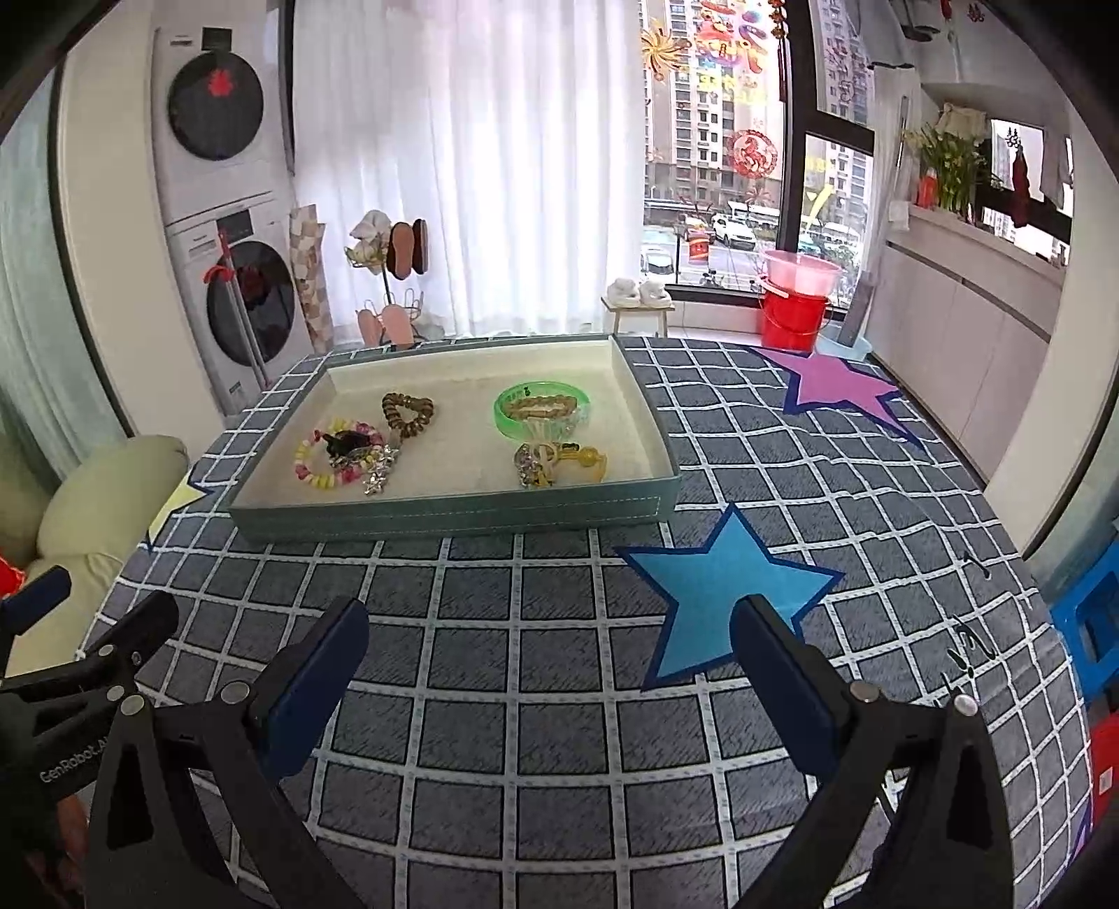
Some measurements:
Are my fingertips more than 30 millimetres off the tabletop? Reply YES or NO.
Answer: YES.
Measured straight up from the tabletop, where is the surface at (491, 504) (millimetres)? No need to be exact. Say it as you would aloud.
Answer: Twenty-six millimetres.
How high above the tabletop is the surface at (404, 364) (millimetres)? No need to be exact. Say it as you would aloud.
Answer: Twenty-one millimetres.
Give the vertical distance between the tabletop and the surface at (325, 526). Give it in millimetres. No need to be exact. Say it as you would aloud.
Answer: Sixteen millimetres.
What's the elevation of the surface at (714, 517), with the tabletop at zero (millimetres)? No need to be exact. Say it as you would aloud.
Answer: Zero millimetres.
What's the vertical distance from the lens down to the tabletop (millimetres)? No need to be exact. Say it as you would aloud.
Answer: One hundred eighty-six millimetres.
